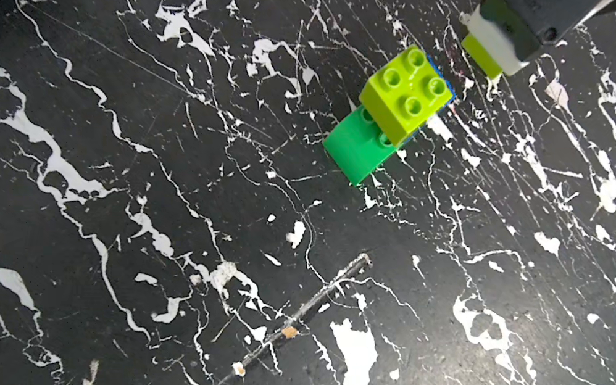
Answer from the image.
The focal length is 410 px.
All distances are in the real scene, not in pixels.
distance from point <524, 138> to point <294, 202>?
15.9cm
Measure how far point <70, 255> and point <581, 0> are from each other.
24.9cm
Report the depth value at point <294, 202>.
24.5cm
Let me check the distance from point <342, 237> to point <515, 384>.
13.6cm
